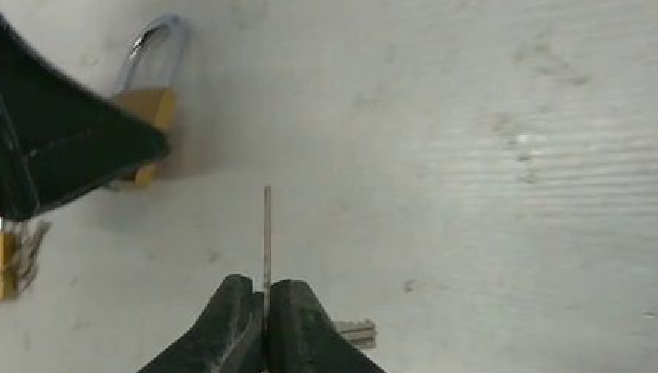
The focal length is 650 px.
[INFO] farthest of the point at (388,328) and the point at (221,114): The point at (221,114)
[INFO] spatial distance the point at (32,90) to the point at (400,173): 15.5 cm
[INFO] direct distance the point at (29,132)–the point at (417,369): 18.3 cm
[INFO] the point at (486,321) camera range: 25.0 cm
